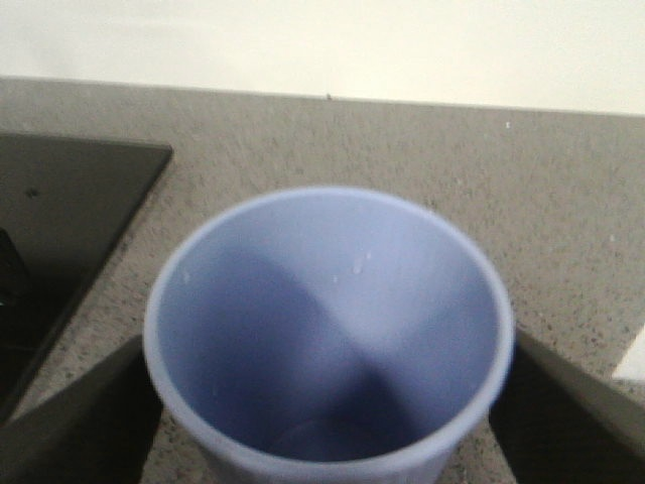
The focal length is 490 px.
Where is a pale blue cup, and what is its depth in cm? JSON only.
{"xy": [328, 333], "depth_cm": 14.8}
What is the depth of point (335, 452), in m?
0.17
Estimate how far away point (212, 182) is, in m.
0.33
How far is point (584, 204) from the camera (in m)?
0.32
